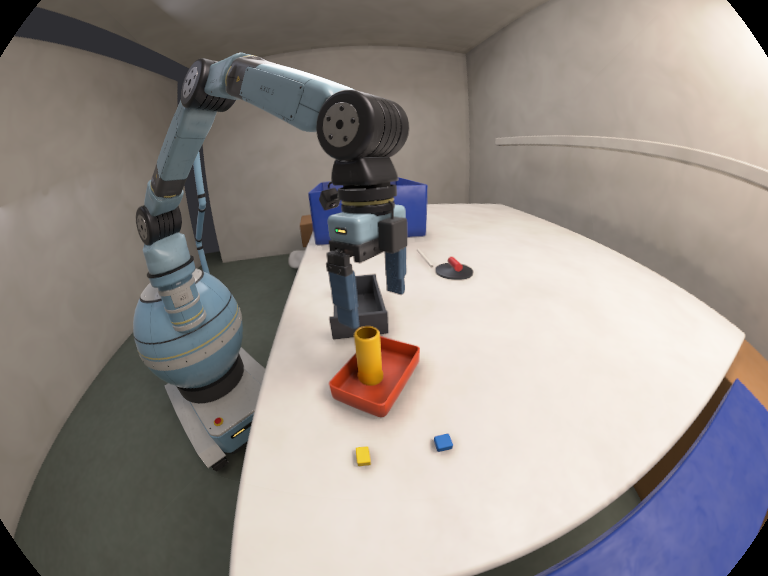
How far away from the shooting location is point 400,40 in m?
2.216

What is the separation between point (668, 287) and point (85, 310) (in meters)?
3.548

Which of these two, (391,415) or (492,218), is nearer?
(391,415)

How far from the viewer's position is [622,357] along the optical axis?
16.33 inches

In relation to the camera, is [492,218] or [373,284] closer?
[373,284]

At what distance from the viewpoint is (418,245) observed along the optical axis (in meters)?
1.105

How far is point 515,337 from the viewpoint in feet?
1.731

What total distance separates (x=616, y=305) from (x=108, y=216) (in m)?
3.334

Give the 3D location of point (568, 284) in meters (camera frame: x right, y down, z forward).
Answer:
(0.598, -0.011, 0.735)

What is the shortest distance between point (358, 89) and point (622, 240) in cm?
307.7

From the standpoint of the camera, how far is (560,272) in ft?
2.690

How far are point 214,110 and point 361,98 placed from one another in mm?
458

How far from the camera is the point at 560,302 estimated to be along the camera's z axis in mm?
641

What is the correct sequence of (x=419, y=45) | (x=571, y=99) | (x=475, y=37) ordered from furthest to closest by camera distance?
(x=419, y=45) > (x=475, y=37) > (x=571, y=99)

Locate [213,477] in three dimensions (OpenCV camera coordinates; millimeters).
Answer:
(-739, 822, 800)

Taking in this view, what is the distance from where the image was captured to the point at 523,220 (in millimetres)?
1564

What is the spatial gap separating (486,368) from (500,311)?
0.708 ft

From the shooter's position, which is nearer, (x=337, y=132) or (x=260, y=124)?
(x=337, y=132)

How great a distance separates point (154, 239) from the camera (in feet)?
2.005

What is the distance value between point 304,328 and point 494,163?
2.871 m

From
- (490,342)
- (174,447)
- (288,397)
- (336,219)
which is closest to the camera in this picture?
(336,219)

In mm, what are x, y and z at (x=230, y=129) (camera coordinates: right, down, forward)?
(-1888, -1949, 2546)

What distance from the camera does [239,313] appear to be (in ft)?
3.468
